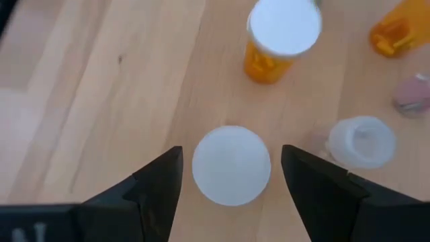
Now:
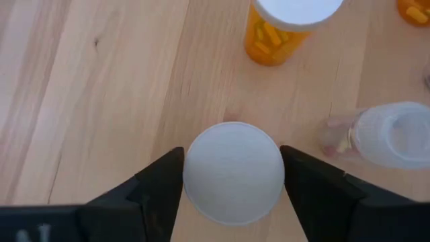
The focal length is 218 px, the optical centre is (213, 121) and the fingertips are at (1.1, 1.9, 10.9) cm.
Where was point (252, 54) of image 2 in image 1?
[250, 74]
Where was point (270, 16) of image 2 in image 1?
[263, 46]
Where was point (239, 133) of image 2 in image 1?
[236, 135]
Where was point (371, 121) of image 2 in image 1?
[340, 131]
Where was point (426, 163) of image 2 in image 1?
[381, 164]
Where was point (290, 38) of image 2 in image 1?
[280, 64]
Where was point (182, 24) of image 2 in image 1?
[193, 46]
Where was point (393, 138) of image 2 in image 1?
[357, 145]
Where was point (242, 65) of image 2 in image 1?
[241, 82]
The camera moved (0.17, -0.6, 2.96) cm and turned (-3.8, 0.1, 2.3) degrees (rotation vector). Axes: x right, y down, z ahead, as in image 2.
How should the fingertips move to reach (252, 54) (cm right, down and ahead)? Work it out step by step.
Same point in image 1: (250, 74)
Lens distortion: small
With the camera's turn undone = (250, 74) rotated by (3.8, -0.1, -2.3) degrees = (248, 57)
Parallax in x = 248 − 252 = -4 px, too small to triangulate
Depth ≈ 16.1 cm
Right of the camera = (x − centre x) × depth / focal length = (252 − 213) × 16.1 / 218 = 2.9 cm
Down from the camera = (y − centre y) × depth / focal length = (54 − 121) × 16.1 / 218 = -4.9 cm
Offset = (right, down, depth) − fingertips = (2.9, -4.9, 16.1) − (1.1, 1.9, 10.9) = (1.8, -6.8, 5.2) cm
Between the fingers? no
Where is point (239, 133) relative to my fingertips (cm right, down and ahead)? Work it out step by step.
Same point in image 1: (236, 135)
Lens distortion: small
With the camera's turn undone = (236, 135) rotated by (3.8, -0.1, -2.3) degrees = (236, 120)
Parallax in y = 120 − 133 = -13 px
Pixels from centre = 120 − 121 = -1 px
Depth = (focal length × move down − pixels from centre × move ahead) / parallax = (218 × (-0.6) − (-1) × 2.96) / (-13) = (-130.8 − (-2.96)) / (-13) = -127.84 / (-13) = 9.8 cm
Right of the camera = (x − centre x) × depth / focal length = (239 − 213) × 9.8 / 218 = 1.2 cm
Down from the camera = (y − centre y) × depth / focal length = (133 − 121) × 9.8 / 218 = 0.5 cm
Offset = (right, down, depth) − fingertips = (1.2, 0.5, 9.8) − (1.1, 1.9, 10.9) = (0.1, -1.4, -1.1) cm
Between the fingers? maybe
